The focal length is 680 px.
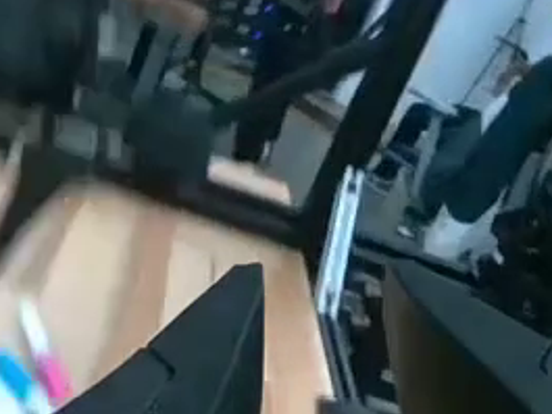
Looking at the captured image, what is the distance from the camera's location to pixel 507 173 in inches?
96.57

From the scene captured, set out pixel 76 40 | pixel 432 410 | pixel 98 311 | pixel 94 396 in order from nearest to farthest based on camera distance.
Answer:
pixel 94 396
pixel 432 410
pixel 76 40
pixel 98 311

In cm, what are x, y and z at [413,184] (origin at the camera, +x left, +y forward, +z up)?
(-55.5, 273.5, 9.5)

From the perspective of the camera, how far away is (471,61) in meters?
4.590

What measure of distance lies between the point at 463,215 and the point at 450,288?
2.463m

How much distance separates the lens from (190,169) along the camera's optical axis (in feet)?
0.986

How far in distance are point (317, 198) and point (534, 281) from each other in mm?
274

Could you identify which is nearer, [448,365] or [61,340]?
[448,365]

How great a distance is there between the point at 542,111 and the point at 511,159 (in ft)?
0.661

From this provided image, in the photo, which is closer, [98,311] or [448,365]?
[448,365]

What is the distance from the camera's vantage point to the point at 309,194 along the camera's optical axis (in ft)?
2.358

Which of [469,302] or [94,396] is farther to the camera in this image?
[469,302]

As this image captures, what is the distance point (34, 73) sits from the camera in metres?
0.259

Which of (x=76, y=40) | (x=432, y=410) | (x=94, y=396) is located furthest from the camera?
(x=76, y=40)

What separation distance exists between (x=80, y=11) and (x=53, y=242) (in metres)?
0.338

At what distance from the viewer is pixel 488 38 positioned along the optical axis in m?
4.493

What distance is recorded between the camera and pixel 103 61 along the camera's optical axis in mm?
285

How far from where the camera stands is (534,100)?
2.405 m

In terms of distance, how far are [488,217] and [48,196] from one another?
238.2 cm

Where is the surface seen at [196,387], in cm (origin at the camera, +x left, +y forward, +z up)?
(0.8, 6.6, -1.8)

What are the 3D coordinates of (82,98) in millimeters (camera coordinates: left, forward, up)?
(82, 284, 46)

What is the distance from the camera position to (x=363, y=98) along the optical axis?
0.668 meters

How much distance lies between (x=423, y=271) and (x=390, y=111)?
1.913 feet
